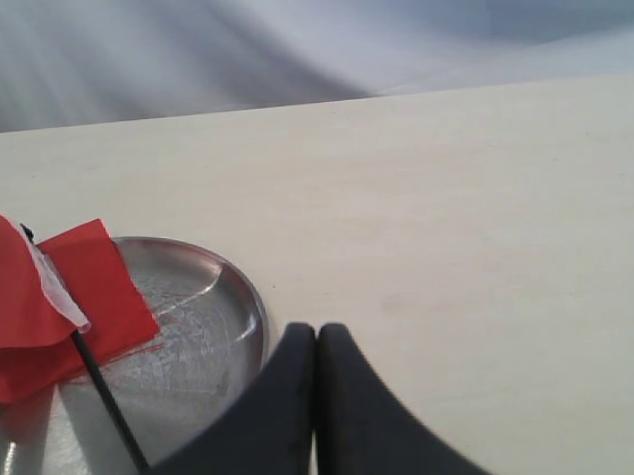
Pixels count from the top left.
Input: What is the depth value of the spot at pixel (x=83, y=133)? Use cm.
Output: 59
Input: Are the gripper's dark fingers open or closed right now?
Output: Closed or nearly closed
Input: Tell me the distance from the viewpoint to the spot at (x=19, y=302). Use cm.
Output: 32
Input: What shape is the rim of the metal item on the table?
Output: Round
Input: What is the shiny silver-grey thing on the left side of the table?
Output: A metal plate or tray
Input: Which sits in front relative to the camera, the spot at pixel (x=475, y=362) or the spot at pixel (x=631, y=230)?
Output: spot at pixel (x=475, y=362)
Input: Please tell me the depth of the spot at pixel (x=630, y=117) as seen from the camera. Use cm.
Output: 55
